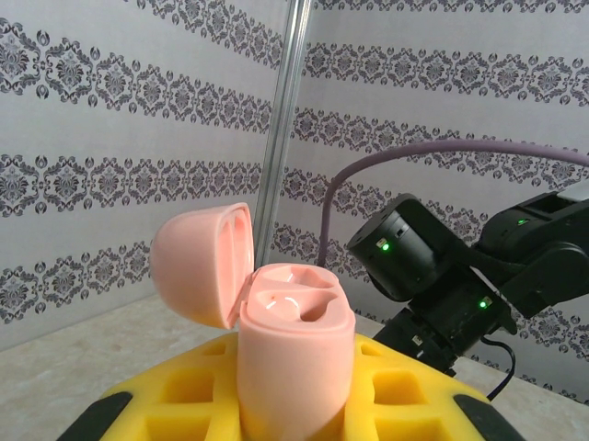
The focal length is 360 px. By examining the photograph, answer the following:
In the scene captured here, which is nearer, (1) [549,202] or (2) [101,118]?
(1) [549,202]

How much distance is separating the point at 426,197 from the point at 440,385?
675mm

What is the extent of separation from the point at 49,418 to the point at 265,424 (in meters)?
0.408

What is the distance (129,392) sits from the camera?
64 mm

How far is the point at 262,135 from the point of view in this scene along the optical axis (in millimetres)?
796

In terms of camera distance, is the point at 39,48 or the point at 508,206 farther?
the point at 508,206

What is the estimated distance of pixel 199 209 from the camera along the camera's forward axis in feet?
2.233

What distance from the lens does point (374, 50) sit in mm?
707

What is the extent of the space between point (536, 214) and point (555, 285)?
0.180 feet

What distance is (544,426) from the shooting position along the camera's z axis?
477 millimetres

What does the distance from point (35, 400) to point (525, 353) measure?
2.430 ft

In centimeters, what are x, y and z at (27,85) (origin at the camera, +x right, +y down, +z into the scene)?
(-28.3, -14.9, 38.7)

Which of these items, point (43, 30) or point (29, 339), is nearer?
point (43, 30)

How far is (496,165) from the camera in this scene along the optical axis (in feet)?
2.071

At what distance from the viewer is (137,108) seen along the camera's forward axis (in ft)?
1.678

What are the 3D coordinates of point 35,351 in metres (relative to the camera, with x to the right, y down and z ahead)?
(-0.311, 0.158, 0.441)

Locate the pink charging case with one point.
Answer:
(294, 341)

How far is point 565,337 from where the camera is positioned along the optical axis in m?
0.610
